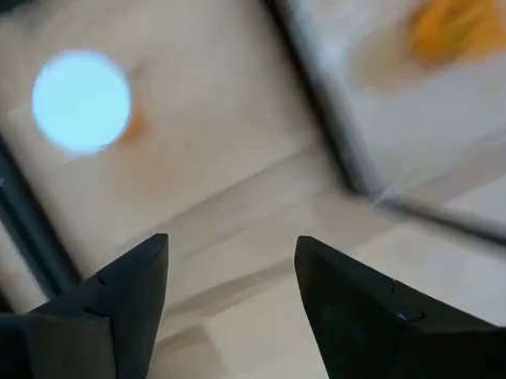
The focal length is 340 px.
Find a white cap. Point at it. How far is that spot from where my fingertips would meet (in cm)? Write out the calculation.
Where the fingertips would meet: pixel (234, 252), depth ≈ 11.0 cm
White cap: pixel (80, 91), depth ≈ 15.4 cm
Forward = object depth − fingertip depth = 15.4 − 11.0 = 4.4 cm
Right of the fingertips ≈ -6.5 cm
Down from the fingertips ≈ -6.5 cm
Distance = √(forward² + right² + down²) = √(4.4² + (-6.5)² + (-6.5)²) = 10.2 cm
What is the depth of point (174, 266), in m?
0.239
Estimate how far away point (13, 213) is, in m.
0.211
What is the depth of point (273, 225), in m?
0.237
